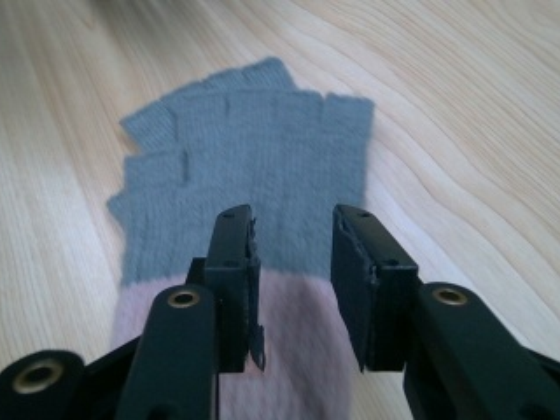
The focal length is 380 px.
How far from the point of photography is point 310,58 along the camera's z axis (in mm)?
219

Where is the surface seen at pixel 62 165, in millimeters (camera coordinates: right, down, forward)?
(-113, -23, 191)

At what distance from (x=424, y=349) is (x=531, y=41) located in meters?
0.23

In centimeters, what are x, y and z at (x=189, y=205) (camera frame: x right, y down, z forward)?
(-4.0, -0.2, 16.8)

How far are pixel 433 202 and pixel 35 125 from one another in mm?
211

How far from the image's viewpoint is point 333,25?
230mm

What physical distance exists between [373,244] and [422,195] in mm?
112

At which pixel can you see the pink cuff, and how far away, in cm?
[289, 357], 13.2 cm

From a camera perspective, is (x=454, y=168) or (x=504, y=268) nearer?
(x=504, y=268)

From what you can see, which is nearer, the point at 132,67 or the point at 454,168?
the point at 454,168

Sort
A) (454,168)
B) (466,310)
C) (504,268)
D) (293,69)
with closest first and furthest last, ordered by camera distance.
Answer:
1. (466,310)
2. (504,268)
3. (454,168)
4. (293,69)

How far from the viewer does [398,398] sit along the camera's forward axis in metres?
0.14

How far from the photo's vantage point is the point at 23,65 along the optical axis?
0.22 m

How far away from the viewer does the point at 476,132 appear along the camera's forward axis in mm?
195

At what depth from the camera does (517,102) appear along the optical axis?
20.3cm

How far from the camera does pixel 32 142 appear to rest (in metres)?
0.20

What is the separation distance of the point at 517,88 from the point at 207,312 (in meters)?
0.21

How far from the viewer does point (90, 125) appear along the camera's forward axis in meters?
0.20
